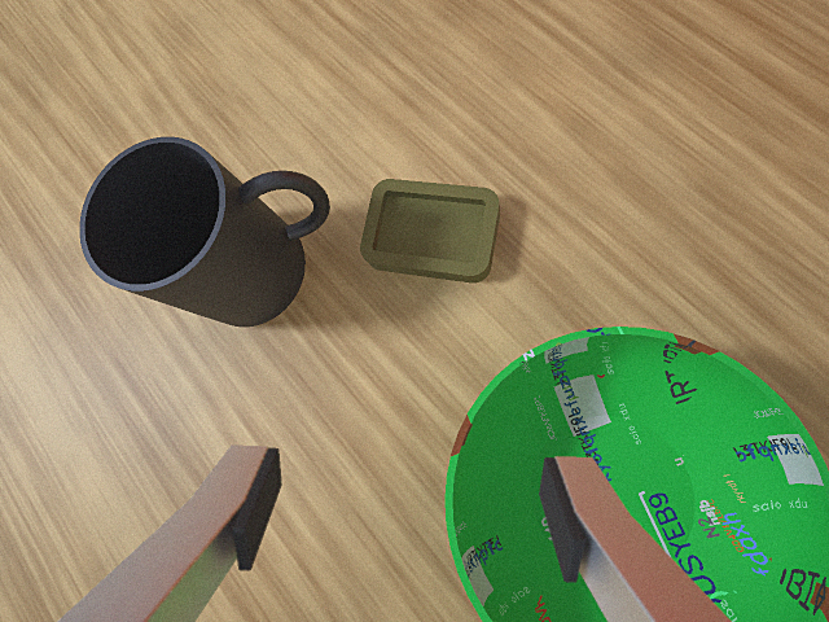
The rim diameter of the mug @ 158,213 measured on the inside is 3 inches.
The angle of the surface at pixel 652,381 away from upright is 45°.
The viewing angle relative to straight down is 17°.
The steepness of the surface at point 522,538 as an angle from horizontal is 34°.
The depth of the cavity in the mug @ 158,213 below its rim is 4 inches.
